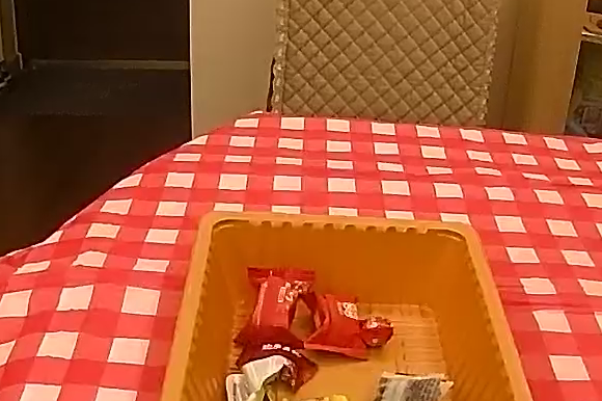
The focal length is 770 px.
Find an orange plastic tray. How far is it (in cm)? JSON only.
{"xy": [423, 275], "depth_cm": 61.2}
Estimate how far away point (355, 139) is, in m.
0.889
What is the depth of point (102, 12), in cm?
322.1
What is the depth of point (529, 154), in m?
0.887
